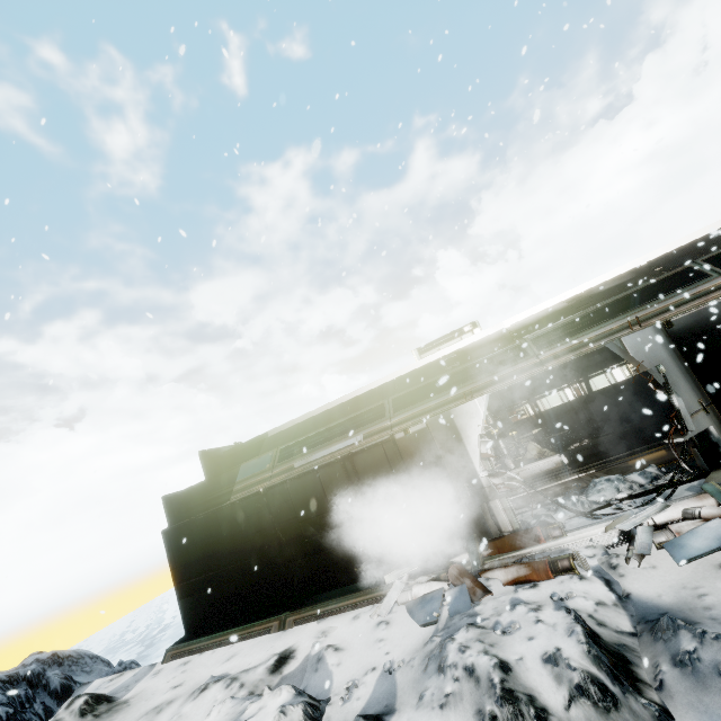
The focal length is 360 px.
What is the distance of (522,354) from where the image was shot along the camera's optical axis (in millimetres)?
12609

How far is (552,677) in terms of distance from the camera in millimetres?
3545

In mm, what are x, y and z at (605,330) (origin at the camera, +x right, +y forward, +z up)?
(5029, 7398, 613)

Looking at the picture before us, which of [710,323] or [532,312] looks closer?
[710,323]

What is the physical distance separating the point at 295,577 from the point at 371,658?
348 centimetres

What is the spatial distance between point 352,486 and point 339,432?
20.6 feet

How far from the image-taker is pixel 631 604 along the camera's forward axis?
462 centimetres

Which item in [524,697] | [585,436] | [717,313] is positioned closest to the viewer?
[524,697]

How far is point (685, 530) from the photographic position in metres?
5.03

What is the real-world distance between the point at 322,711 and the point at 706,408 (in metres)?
7.66

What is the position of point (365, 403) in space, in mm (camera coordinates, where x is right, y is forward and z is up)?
(153, 10891, -1310)

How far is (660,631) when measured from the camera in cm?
383

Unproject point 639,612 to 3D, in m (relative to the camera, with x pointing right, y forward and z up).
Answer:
(3.45, 4.46, -3.11)

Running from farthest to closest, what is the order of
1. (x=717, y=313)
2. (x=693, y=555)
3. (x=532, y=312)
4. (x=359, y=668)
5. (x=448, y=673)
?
(x=532, y=312)
(x=717, y=313)
(x=359, y=668)
(x=693, y=555)
(x=448, y=673)

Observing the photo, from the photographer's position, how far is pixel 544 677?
11.7 ft

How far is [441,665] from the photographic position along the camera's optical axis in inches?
161

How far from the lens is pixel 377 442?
27.0 ft

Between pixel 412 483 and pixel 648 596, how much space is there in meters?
4.32

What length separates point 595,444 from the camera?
12305mm

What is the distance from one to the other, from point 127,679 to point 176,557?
262 cm

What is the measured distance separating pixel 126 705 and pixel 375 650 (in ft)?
18.0

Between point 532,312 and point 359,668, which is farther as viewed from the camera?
point 532,312

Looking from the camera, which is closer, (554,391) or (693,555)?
(693,555)
